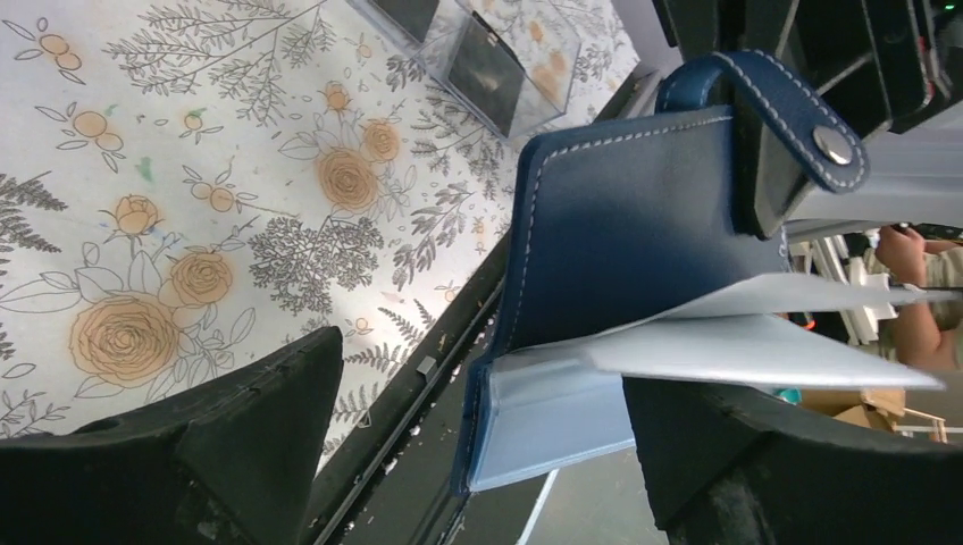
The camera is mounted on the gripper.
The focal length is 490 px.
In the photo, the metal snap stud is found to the right of the gripper.
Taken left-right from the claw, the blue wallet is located 3.4 cm to the right.
